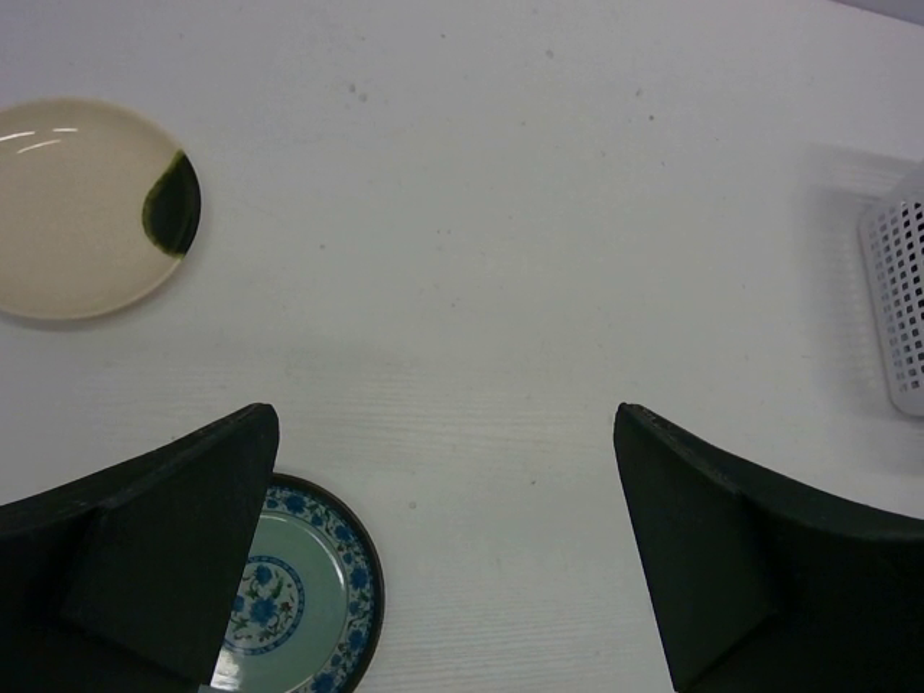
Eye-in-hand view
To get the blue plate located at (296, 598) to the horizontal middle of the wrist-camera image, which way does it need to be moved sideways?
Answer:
Right
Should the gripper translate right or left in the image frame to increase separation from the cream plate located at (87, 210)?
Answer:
Right
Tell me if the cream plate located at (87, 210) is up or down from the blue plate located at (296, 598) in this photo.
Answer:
Up
